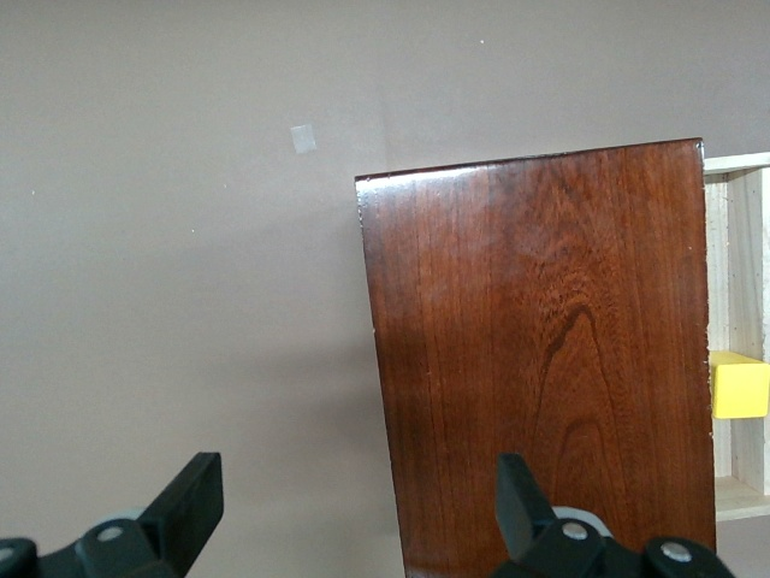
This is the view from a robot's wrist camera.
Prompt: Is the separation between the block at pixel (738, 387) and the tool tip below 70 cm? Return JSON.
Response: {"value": true}

